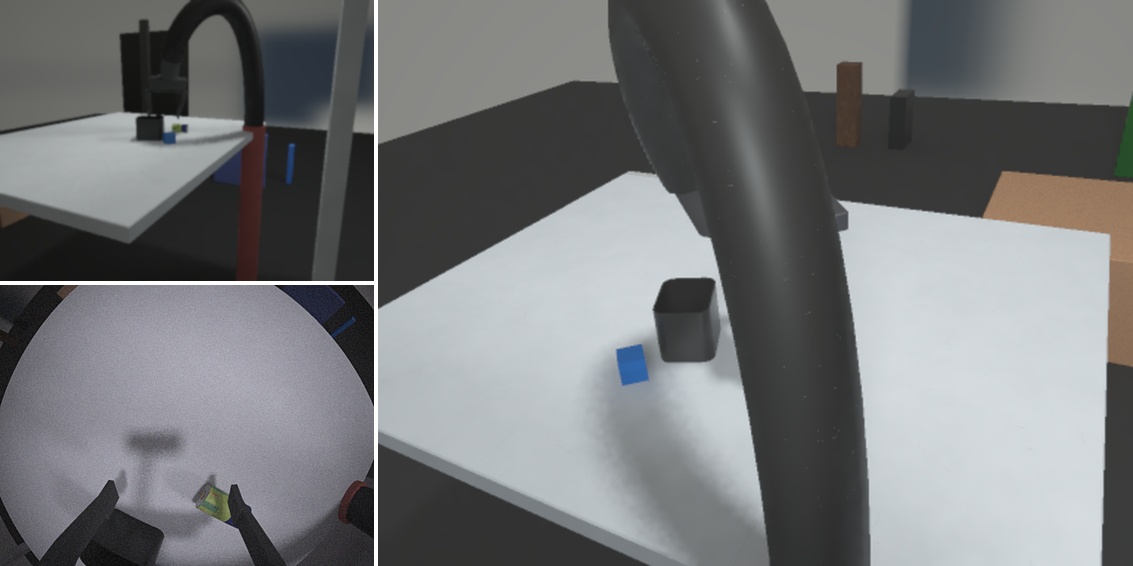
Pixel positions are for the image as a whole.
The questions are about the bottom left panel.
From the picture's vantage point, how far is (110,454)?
19.4 centimetres

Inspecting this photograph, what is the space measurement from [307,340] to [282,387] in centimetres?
11.8

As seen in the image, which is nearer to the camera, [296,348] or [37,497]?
[296,348]

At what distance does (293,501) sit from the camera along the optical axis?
173 mm

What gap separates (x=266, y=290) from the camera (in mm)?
187

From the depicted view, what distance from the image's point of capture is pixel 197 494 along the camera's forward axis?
18.4 centimetres

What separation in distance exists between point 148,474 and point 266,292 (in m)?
0.367

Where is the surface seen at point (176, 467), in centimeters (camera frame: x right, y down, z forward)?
(-1.3, 5.2, 18.7)

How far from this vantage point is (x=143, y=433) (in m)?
0.192

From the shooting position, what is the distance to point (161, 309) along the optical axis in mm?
198

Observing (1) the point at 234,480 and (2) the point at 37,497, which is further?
(2) the point at 37,497

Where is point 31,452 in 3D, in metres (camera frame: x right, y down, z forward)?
(-0.330, 0.058, 0.210)

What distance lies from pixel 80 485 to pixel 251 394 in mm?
289

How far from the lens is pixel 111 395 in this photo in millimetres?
197

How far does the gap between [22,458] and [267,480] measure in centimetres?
50.0

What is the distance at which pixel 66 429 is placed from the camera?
20.2 centimetres

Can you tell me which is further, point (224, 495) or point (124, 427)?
point (124, 427)

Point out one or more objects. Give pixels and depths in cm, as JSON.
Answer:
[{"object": "battery", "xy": [215, 504], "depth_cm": 15.1}, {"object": "bin", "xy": [123, 542], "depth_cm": 13.2}]
